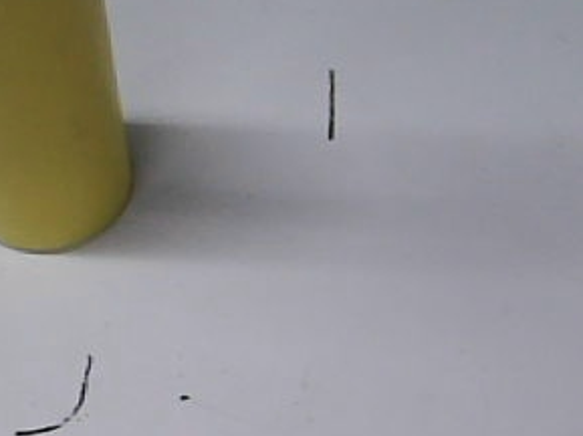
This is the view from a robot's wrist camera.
Guess how far the surface at x=479, y=257 is from the lens. Roughly is fine.

I'd estimate 38 centimeters.

What's the camera's distance to the surface at x=394, y=364? Roughly is fine.

The surface at x=394, y=364 sits about 35 centimeters away.

Which is the more distant of the surface at x=269, y=200 and the surface at x=63, y=126?

Looks like the surface at x=269, y=200.

